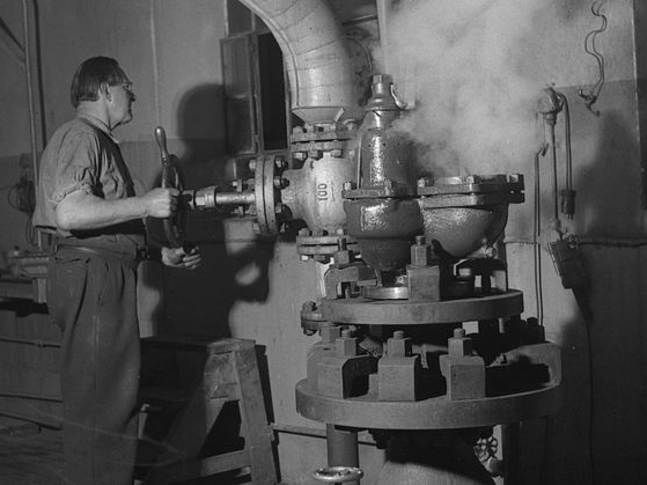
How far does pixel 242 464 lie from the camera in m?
3.80

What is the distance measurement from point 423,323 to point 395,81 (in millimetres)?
1479

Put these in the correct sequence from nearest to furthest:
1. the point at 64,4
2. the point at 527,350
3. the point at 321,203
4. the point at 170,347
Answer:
the point at 527,350 < the point at 321,203 < the point at 170,347 < the point at 64,4

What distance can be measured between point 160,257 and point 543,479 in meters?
1.41

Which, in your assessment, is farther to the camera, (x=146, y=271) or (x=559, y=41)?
(x=146, y=271)

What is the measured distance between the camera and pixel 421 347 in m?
2.12

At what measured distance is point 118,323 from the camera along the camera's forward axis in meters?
3.21

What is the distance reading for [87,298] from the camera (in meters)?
3.19

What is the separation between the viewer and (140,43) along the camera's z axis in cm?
432

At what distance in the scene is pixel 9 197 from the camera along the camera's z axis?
542cm

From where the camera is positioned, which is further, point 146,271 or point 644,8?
point 146,271

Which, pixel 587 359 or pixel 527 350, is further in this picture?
pixel 587 359

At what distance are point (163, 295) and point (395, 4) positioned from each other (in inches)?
64.5

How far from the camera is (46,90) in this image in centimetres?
501

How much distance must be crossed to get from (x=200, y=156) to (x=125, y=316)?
45.5 inches

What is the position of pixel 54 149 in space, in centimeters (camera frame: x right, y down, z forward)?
(-83, -29, 320)

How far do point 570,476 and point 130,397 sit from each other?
134cm

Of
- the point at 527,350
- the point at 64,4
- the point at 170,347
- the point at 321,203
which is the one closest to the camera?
the point at 527,350

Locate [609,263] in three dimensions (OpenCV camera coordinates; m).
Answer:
(0.81, 0.06, 2.97)

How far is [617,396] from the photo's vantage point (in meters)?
2.99

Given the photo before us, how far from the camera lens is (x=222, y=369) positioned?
12.4 ft

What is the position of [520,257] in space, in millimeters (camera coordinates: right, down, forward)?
(589, 45, 3141)

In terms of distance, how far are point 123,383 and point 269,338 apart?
35.0 inches
